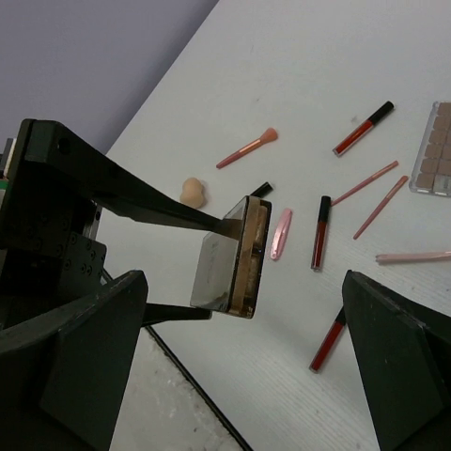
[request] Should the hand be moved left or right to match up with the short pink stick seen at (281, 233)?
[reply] right
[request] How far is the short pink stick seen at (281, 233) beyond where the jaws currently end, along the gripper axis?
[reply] 25.5 centimetres
